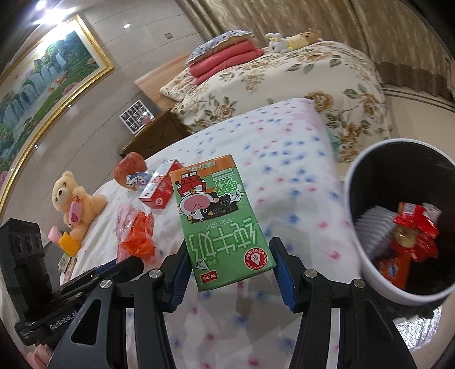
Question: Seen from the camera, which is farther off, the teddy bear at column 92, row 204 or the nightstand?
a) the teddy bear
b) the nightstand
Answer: b)

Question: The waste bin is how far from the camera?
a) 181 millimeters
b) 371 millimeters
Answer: a)

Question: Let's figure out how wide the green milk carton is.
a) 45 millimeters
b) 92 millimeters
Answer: a)

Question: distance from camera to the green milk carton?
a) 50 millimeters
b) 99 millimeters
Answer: b)

